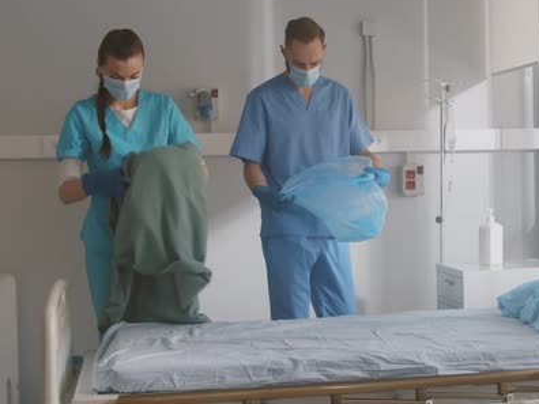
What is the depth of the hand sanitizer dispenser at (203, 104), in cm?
466.4
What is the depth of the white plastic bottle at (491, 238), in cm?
462.1
